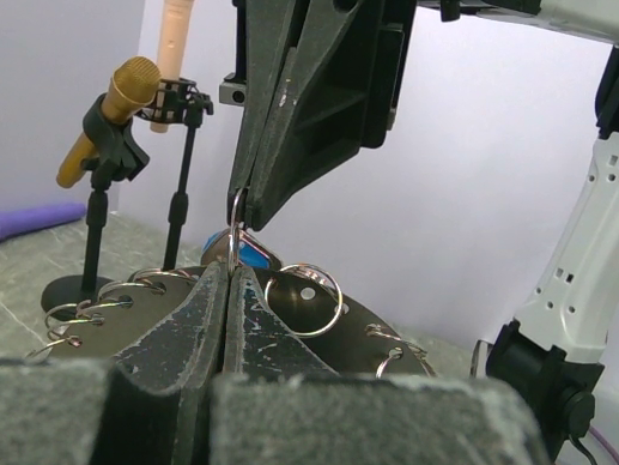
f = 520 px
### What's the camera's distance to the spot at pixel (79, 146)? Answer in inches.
23.2 inches

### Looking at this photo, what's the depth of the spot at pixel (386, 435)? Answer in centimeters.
3.2 centimeters

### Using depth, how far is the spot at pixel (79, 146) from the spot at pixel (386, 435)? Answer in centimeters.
63.3 centimeters

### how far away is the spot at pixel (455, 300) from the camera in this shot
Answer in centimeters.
82.5 centimeters

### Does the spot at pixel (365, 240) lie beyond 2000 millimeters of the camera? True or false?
false

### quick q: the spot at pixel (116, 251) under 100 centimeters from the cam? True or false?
true

